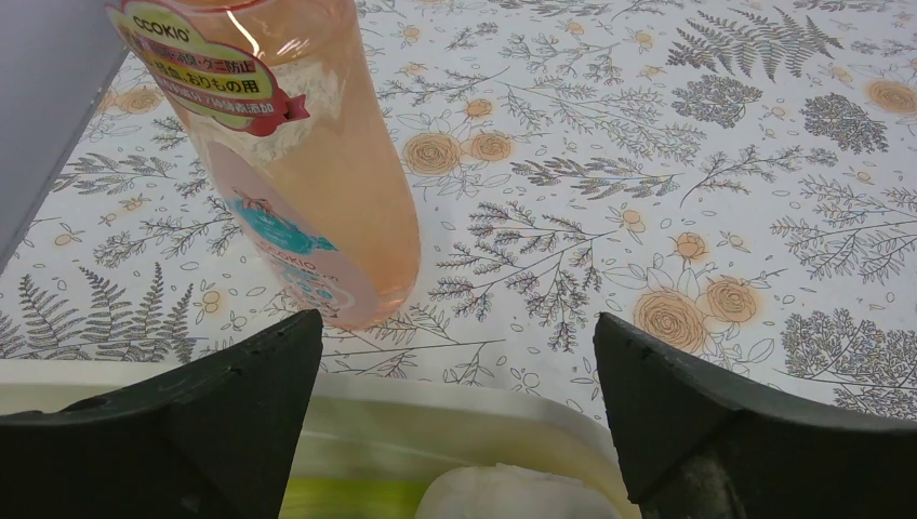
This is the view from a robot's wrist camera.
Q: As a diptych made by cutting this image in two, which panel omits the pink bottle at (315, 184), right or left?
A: Right.
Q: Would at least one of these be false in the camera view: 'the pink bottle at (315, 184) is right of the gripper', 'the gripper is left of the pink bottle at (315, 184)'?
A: Yes.
